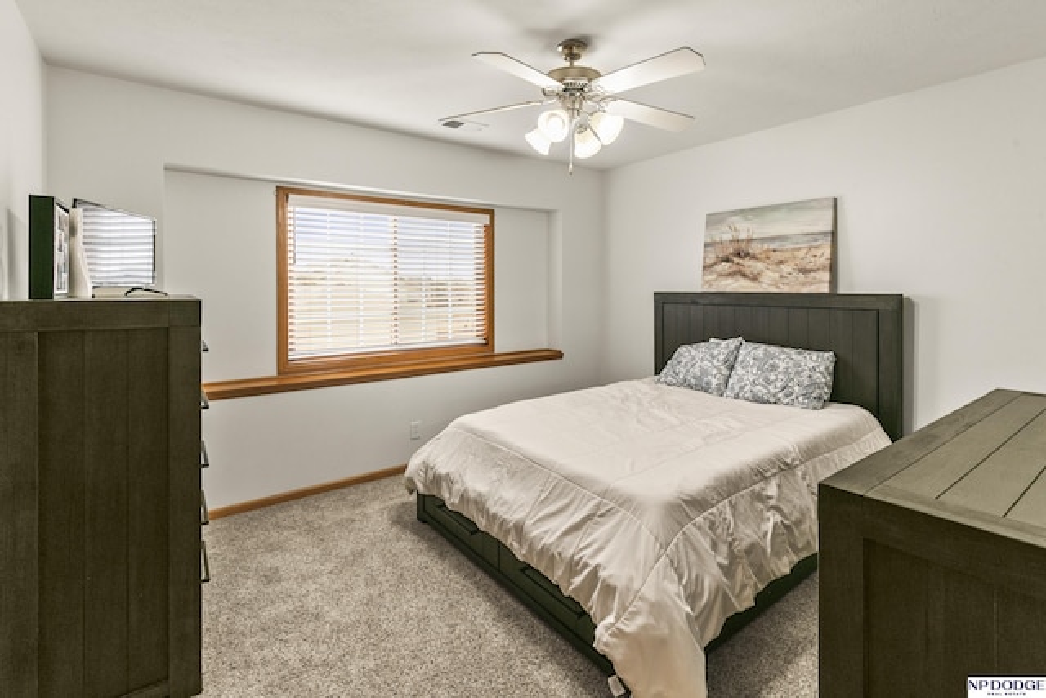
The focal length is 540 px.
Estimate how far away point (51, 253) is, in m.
1.326
